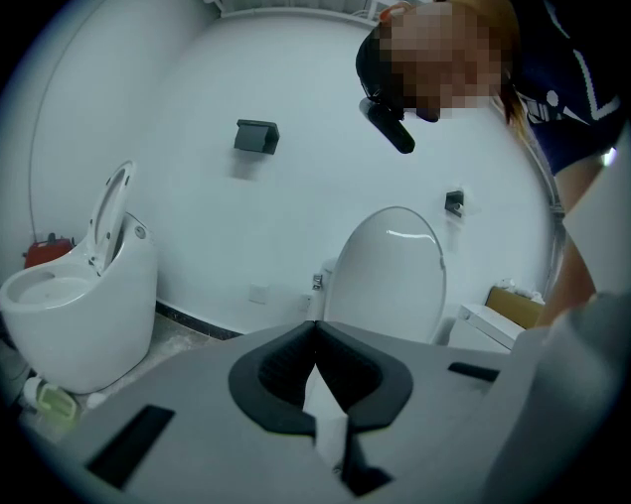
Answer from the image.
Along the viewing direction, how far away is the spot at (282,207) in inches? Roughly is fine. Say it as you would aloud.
twenty-seven inches
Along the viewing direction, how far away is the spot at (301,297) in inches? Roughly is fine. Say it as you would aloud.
twenty-nine inches
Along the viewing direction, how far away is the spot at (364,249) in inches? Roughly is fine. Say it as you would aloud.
fifteen inches
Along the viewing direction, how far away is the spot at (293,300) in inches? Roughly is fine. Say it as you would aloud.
twenty-nine inches
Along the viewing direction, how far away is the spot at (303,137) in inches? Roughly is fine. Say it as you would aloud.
twenty-five inches
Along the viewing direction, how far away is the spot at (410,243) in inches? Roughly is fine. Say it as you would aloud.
sixteen inches
